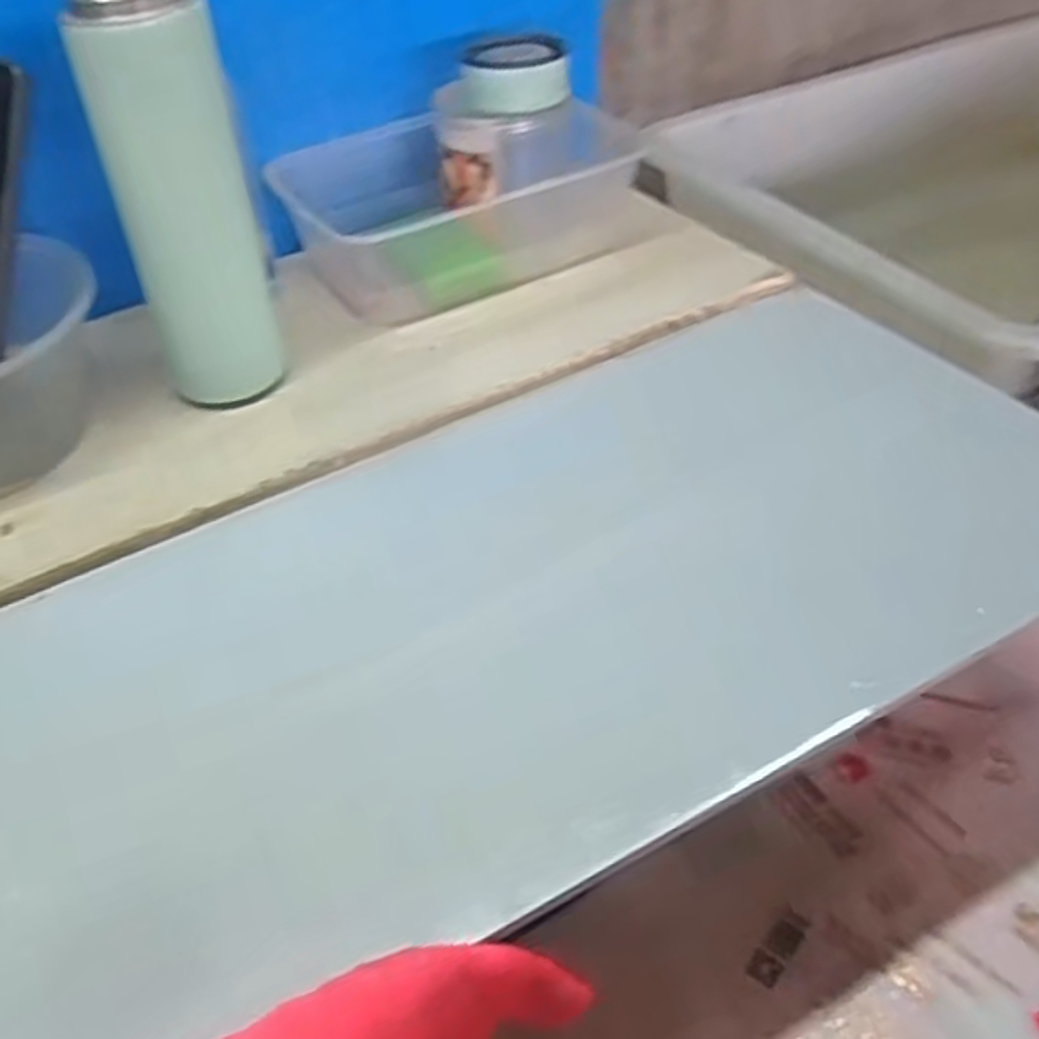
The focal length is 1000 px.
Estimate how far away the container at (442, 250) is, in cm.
63.2
